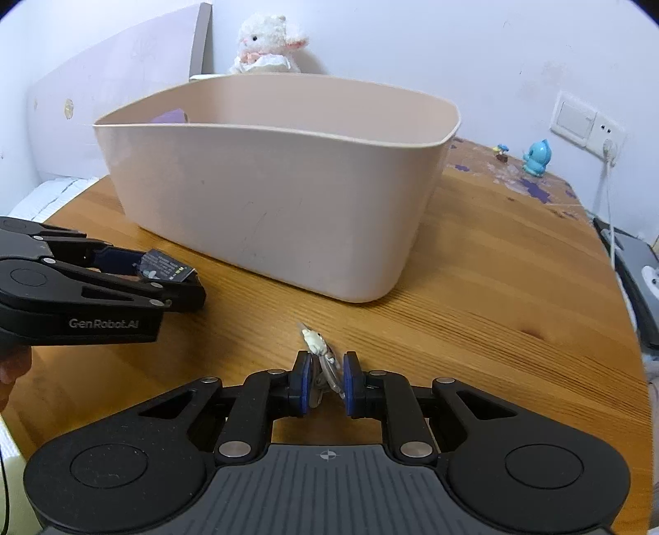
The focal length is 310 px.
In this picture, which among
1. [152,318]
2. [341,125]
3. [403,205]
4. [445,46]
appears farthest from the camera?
[445,46]

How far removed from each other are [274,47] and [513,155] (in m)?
0.51

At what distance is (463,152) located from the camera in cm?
46.1

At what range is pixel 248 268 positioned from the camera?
213 millimetres

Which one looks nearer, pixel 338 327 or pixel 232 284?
pixel 338 327

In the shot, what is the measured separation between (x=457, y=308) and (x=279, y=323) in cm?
13.0

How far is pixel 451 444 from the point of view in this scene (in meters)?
0.07

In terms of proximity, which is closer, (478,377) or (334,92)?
(478,377)

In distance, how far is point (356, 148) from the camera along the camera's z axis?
119 mm

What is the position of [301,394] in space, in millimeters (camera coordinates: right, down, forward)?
(-9, 33, 93)

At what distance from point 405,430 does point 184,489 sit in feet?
0.16

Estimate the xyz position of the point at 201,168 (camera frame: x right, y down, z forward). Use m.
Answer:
(-0.073, -0.069, 0.155)

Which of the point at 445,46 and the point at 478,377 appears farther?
the point at 445,46

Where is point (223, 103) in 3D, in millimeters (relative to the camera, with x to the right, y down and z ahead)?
(-131, -232, 316)

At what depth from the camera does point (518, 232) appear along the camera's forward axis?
0.30 metres

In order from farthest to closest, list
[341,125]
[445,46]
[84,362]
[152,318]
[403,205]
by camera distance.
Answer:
[445,46] → [341,125] → [84,362] → [403,205] → [152,318]

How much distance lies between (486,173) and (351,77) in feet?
1.14

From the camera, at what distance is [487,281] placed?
239 mm

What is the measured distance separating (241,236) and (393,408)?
0.485ft

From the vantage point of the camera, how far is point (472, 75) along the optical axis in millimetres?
428

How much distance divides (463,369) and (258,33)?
0.63m

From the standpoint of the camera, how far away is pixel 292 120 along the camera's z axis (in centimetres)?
31.3

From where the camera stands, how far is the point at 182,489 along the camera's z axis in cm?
4.2
